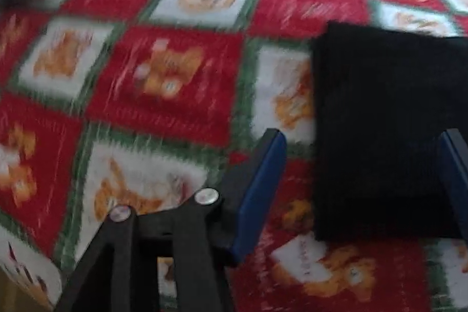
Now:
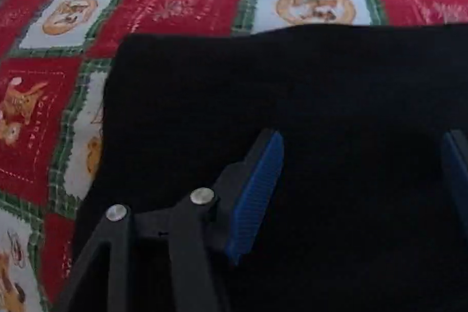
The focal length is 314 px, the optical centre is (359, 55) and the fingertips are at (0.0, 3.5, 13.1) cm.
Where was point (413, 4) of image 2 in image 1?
out of view
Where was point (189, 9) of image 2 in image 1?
[331, 12]
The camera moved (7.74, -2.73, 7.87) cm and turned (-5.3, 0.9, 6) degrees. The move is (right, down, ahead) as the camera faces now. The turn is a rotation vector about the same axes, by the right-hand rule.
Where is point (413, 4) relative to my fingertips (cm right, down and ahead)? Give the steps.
Match in image 1: out of view, so can't triangulate
Depth ≈ 22.5 cm
Right of the camera = (x - centre x) * depth / focal length = (413 - 359) * 22.5 / 314 = 3.9 cm
Down from the camera = (y - centre y) * depth / focal length = (4 - 55) * 22.5 / 314 = -3.7 cm
Offset = (right, down, depth) - fingertips = (3.9, -3.7, 22.5) - (0.0, 3.5, 13.1) = (3.9, -7.2, 9.4) cm
If I closed now, would that point be between the fingertips? no
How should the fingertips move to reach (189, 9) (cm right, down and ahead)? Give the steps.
Match in image 1: (331, 12)
Lens distortion: too large to triangulate
Depth ≈ 18.1 cm
Right of the camera ≈ -11.1 cm
Down from the camera ≈ -3.0 cm
Offset = (right, down, depth) - fingertips = (-11.1, -3.0, 18.1) - (0.0, 3.5, 13.1) = (-11.1, -6.5, 5.0) cm
If I closed now, would that point be between the fingertips? no
